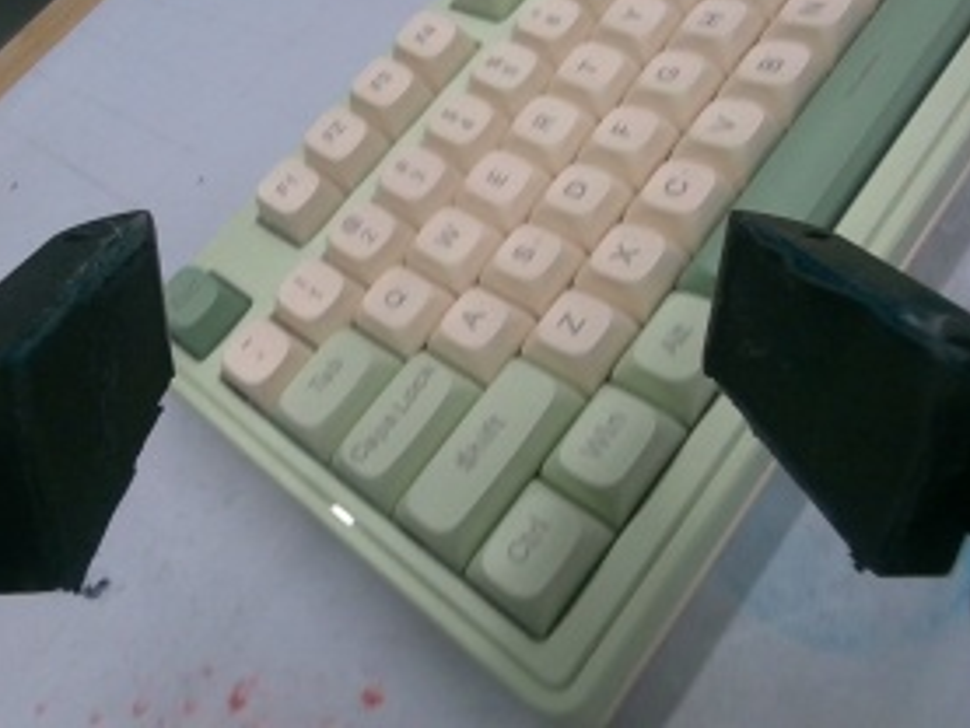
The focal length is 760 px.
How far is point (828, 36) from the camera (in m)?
0.166
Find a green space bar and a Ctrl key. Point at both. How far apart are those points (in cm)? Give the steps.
Green space bar: pixel (803, 187), depth ~ 15.0 cm
Ctrl key: pixel (544, 544), depth ~ 13.1 cm
Gap across the image ~ 8.5 cm
Depth gap = 15.0 - 13.1 = 1.9 cm
Straight-line distance = sqrt(gap across the image**2 + depth gap**2) = sqrt(8.5**2 + 1.9**2) = 8.7 cm
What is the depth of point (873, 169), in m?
0.154
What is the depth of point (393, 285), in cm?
17.2
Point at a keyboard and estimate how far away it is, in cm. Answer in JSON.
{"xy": [695, 54], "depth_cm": 18.0}
